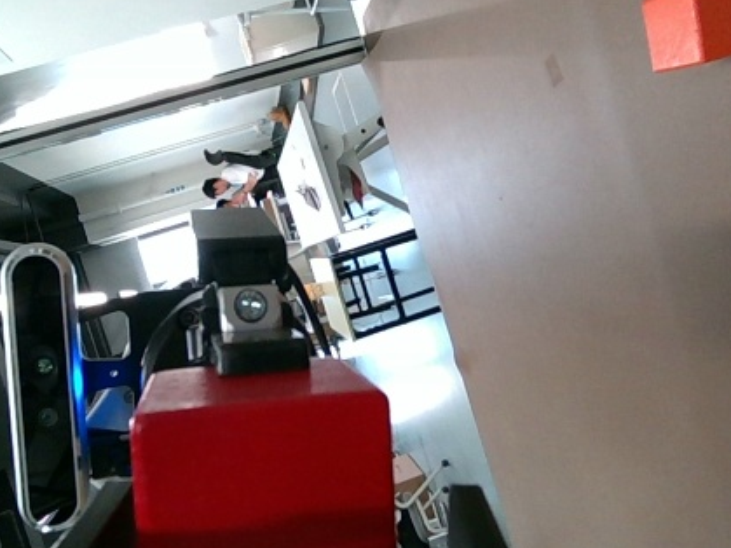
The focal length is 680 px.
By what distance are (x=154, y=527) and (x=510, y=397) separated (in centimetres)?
105.1

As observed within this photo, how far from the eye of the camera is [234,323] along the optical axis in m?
0.188

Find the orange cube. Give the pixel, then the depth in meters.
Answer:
(707, 16), 0.414 meters

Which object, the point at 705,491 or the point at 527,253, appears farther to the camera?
the point at 527,253

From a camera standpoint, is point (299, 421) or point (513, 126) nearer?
point (299, 421)

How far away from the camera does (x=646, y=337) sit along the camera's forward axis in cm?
67.2

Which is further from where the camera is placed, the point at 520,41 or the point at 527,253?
the point at 527,253

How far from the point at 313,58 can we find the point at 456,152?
0.440 metres

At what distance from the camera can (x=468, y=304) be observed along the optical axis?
3.977 feet

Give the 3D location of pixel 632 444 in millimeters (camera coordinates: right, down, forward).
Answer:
(300, 192, 769)

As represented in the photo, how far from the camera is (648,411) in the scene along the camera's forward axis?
712 mm

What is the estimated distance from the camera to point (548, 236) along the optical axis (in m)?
0.815

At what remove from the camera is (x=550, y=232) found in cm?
80.6

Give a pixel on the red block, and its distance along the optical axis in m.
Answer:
[260,510], 0.146 m

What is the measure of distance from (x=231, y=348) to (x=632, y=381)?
2.112ft

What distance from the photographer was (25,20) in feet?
8.797

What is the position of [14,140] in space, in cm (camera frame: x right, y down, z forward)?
(-66.4, -25.3, 124.7)

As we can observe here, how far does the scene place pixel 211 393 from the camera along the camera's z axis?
0.510 ft

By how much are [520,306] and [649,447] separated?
289mm
